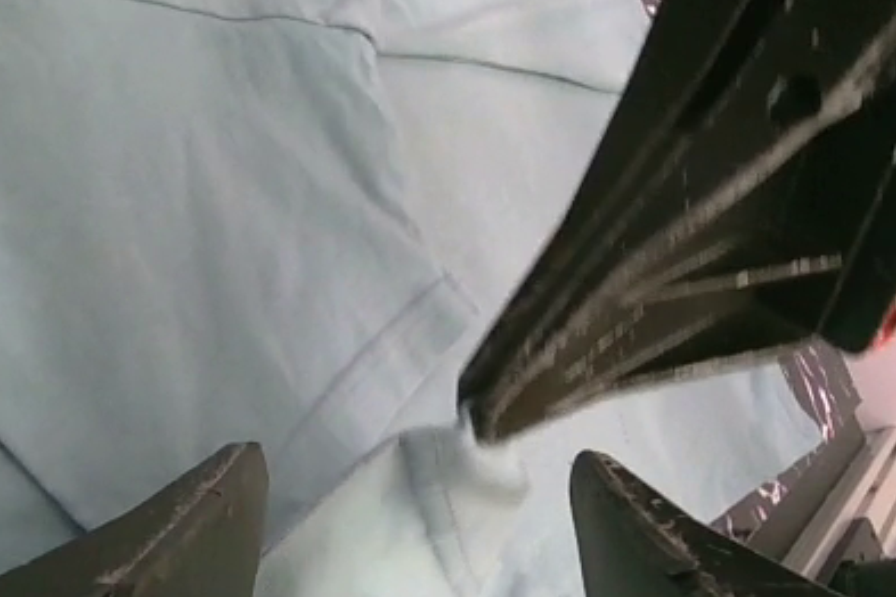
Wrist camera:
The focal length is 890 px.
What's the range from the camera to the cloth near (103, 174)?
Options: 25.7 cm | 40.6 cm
25.7 cm
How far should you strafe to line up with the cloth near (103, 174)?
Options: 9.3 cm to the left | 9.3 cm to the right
9.3 cm to the left
